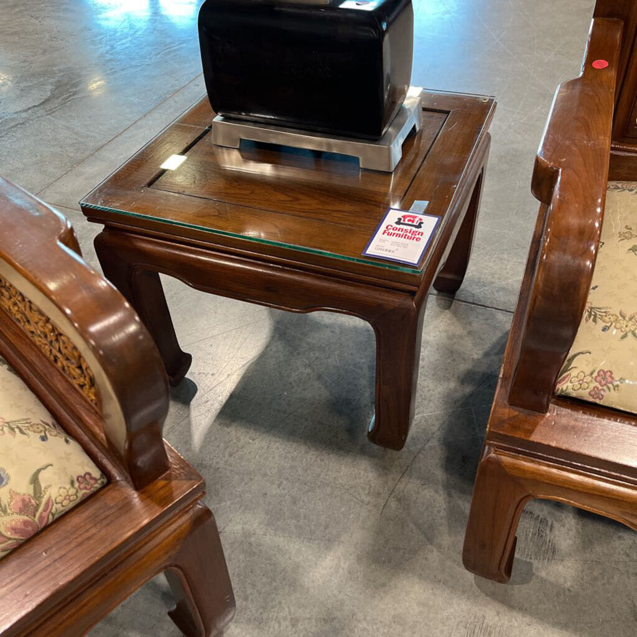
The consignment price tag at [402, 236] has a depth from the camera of 1.52 m.
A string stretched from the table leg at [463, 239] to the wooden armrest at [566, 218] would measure 0.79 m.
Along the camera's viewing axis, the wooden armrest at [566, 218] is 1.25 m out.
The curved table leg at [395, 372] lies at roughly 1.63 m from the camera.
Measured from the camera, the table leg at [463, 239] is 2.03 m away.
